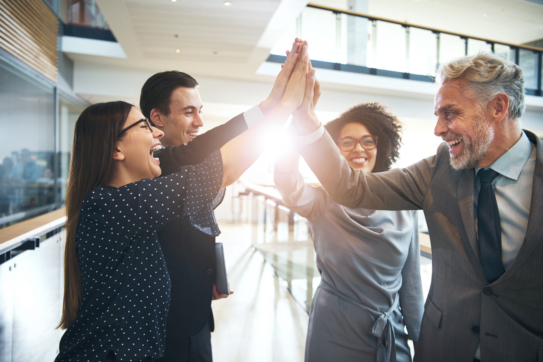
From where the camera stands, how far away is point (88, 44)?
5.93 m

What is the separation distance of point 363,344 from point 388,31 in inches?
332

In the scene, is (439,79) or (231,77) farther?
(231,77)

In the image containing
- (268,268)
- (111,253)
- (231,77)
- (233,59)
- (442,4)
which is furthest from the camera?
(442,4)

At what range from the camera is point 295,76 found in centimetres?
117

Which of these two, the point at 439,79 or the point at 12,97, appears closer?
the point at 439,79

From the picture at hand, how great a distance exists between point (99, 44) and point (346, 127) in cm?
609

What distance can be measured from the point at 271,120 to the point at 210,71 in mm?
6492

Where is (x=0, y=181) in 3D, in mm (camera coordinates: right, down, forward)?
(-3218, 10, 3723)

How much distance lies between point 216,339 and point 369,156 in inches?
94.3

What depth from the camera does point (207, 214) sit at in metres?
1.02

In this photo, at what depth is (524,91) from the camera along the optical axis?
3.65ft

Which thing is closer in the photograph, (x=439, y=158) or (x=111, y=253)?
(x=111, y=253)

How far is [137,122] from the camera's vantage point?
3.36 feet

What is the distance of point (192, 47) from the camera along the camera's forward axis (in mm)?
5605

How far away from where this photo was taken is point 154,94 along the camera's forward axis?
1.37 m

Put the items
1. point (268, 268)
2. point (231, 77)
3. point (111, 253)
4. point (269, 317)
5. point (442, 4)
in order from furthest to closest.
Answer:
point (442, 4) > point (231, 77) > point (268, 268) > point (269, 317) > point (111, 253)

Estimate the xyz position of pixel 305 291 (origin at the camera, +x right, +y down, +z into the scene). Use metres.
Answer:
(0.40, 1.29, 3.65)

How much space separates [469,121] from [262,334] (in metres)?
2.73

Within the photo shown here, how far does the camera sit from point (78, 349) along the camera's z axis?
2.85ft

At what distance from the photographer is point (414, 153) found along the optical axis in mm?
13047

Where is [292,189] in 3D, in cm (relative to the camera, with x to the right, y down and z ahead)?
(9, 3, 132)

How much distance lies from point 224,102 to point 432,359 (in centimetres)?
708
